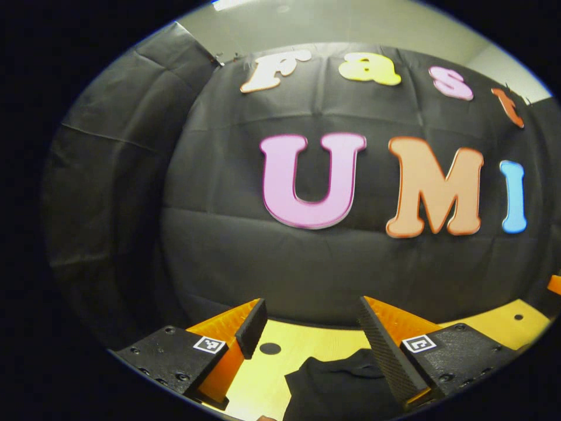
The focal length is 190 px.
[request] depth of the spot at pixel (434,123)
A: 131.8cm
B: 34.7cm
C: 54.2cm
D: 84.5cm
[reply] B
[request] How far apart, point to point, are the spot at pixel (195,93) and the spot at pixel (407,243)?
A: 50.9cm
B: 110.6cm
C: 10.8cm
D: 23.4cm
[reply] B
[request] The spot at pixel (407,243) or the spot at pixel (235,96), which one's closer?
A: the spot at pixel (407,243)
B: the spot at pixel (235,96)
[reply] A
